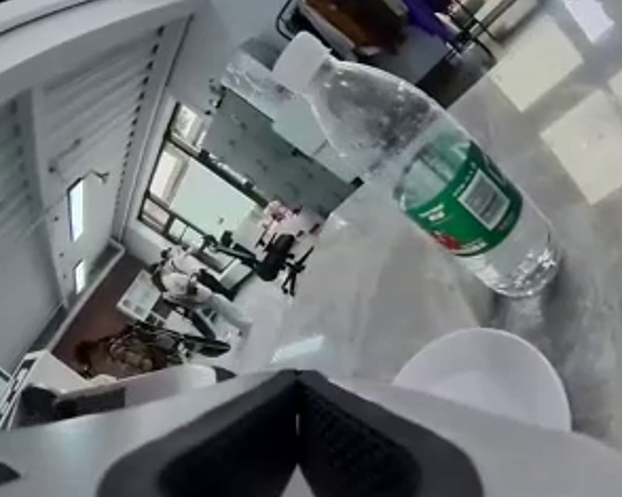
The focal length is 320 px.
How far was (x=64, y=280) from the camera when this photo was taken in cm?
440.6

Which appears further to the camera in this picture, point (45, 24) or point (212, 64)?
point (212, 64)

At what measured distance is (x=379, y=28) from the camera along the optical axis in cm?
223.1

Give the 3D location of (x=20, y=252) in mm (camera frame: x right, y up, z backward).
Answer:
(-3429, -125, -2983)

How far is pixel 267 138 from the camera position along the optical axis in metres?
3.279

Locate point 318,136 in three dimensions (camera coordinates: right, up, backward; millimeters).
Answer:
(77, 1095, -3001)

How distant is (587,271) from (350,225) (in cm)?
44.7

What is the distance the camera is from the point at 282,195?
12.461ft

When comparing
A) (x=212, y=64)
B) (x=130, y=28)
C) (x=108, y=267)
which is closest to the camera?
(x=130, y=28)

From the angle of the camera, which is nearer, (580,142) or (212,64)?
(580,142)

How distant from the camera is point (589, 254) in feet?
0.621

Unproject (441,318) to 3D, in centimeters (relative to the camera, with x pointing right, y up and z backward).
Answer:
(12.3, -6.7, -29.1)

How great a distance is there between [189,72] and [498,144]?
3.961m

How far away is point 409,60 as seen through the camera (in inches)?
100.71

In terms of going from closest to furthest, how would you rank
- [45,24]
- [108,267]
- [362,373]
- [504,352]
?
[504,352] < [362,373] < [45,24] < [108,267]

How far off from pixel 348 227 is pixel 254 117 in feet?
9.576

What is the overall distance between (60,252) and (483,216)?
5.027m

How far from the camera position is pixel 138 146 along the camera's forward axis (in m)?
4.261

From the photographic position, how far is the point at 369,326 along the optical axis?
38.3cm

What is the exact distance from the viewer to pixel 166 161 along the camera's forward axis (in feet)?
15.851

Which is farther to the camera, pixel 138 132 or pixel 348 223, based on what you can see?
pixel 138 132

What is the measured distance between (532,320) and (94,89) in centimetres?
369.9

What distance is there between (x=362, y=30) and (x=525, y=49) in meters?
2.328
